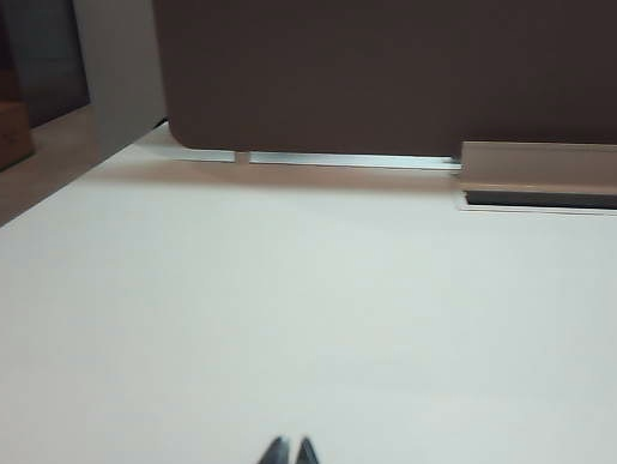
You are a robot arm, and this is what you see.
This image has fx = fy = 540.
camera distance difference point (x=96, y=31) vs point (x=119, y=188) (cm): 120.6
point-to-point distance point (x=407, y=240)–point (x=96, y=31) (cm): 174.3
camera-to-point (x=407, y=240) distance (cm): 56.9
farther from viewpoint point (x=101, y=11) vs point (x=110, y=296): point (x=101, y=11)
